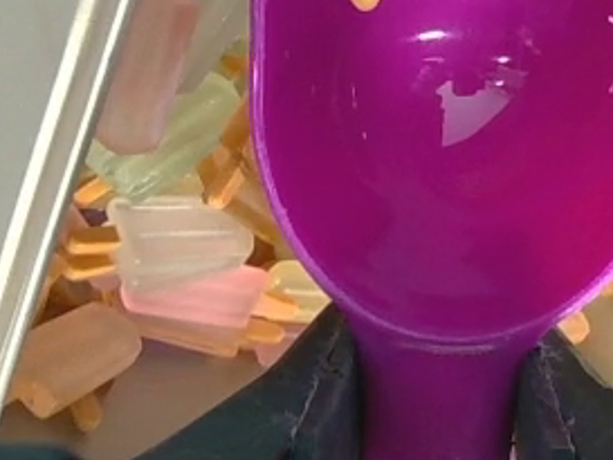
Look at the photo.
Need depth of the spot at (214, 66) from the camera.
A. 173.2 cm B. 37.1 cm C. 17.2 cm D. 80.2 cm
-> C. 17.2 cm
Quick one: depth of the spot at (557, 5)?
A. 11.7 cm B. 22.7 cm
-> A. 11.7 cm
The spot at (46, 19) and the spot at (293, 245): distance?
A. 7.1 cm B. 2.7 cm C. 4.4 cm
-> C. 4.4 cm
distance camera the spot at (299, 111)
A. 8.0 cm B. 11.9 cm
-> B. 11.9 cm
